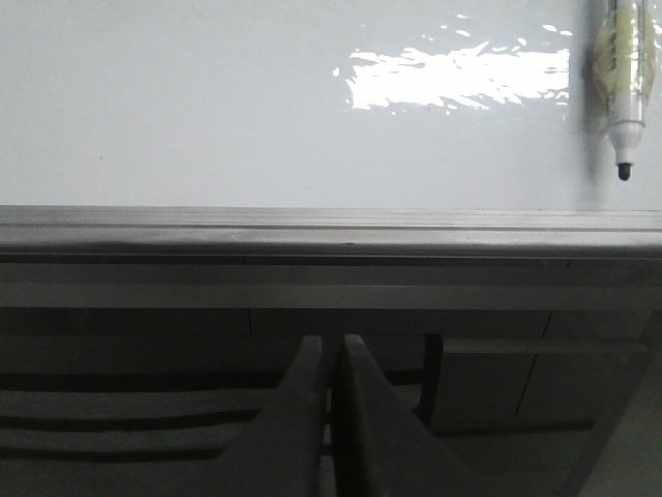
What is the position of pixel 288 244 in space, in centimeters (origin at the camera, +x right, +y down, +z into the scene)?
(-2.0, 0.8, 23.4)

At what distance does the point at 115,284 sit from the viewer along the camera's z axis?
0.850ft

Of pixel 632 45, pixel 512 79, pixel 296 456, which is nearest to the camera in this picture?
pixel 296 456

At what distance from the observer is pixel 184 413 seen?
369 mm

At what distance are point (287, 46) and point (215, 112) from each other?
49 mm

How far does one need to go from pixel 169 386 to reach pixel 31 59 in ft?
0.718

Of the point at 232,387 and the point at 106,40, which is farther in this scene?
the point at 232,387

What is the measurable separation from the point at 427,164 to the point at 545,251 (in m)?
0.068

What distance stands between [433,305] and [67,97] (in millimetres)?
214

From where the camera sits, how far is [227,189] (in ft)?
0.801

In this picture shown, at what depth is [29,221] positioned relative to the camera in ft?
0.778

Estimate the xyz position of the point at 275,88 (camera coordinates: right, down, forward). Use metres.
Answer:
(-0.028, -0.069, 0.253)

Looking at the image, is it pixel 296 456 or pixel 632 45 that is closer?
pixel 296 456

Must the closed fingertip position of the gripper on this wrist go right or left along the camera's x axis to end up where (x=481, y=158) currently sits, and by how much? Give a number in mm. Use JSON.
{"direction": "right", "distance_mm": 73}

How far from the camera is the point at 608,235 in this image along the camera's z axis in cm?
23.8

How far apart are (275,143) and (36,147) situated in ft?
0.374

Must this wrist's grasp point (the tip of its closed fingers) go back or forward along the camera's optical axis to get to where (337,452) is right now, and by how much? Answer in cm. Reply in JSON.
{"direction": "back", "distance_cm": 1.7}

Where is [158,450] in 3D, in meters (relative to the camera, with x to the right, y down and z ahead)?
(-0.133, 0.171, 0.395)

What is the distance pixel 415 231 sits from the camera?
0.238m

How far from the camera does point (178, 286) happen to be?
26.0cm

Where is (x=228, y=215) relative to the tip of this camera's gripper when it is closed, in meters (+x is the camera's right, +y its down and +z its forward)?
(-0.048, -0.039, 0.123)

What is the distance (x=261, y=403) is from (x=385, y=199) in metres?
0.196

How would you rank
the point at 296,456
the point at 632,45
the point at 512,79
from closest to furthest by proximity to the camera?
the point at 296,456, the point at 632,45, the point at 512,79

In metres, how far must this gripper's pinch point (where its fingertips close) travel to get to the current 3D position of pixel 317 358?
0.020

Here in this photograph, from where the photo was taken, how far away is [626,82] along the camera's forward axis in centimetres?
23.0

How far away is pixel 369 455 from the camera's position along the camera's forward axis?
0.229 ft

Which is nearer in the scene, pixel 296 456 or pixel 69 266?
pixel 296 456
